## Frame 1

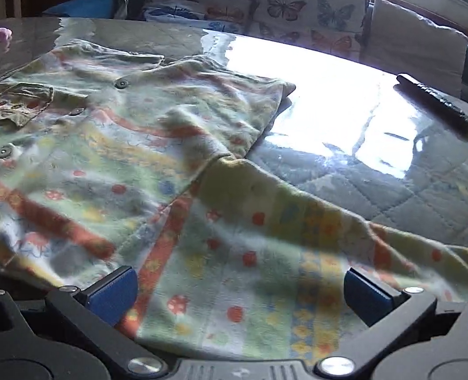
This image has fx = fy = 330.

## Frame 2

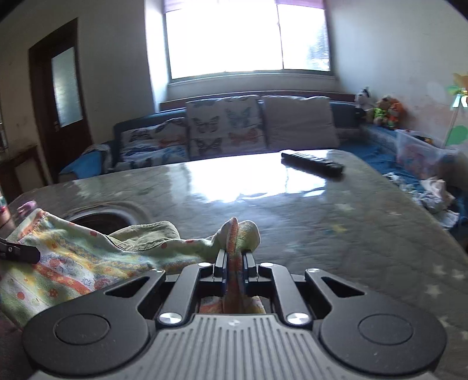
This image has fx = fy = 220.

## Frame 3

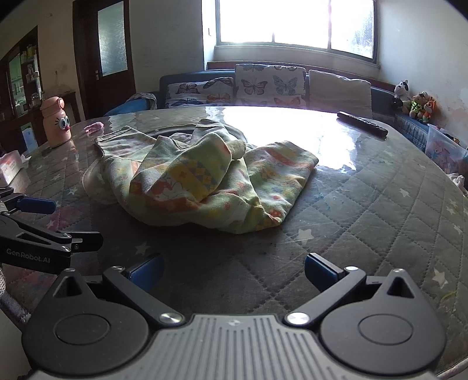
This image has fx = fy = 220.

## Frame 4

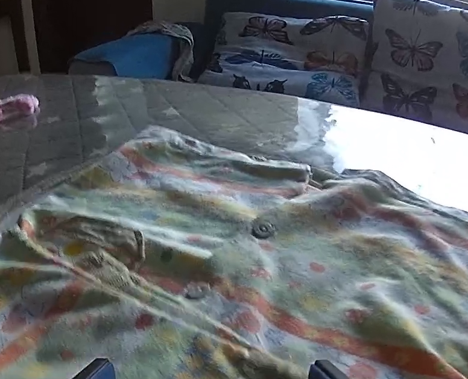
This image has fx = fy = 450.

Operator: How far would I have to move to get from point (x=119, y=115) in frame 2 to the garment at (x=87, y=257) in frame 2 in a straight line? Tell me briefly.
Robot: It comes to 205.2 cm.
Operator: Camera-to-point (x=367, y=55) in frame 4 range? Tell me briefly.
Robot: Estimated at 162.6 cm.
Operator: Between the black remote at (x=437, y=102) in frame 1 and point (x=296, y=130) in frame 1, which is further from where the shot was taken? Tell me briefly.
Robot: I'd go with the black remote at (x=437, y=102) in frame 1.
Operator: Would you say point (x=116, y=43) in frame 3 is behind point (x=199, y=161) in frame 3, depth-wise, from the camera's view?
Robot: yep
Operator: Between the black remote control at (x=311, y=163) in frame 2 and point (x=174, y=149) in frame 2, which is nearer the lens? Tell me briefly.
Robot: The black remote control at (x=311, y=163) in frame 2.
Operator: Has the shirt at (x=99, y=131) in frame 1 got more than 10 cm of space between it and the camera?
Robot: yep
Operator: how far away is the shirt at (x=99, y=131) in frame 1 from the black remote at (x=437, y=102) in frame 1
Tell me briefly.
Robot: Best guess: 47.4 cm.
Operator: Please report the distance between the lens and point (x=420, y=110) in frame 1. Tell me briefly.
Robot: The depth is 42.0 cm.
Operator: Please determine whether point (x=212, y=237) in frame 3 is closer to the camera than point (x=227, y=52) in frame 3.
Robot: yep
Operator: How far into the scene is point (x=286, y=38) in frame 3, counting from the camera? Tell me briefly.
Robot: Estimated at 203.6 cm.
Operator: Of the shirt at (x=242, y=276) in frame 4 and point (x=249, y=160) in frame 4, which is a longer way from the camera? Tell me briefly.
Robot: Point (x=249, y=160) in frame 4, by depth.
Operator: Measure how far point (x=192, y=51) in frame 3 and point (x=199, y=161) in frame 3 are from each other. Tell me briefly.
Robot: Around 209.0 cm, point to point.
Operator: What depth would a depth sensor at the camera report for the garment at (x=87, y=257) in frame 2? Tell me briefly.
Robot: Around 18.3 cm.
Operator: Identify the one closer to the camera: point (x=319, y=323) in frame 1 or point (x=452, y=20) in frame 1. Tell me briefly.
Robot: Point (x=319, y=323) in frame 1 sits closer.
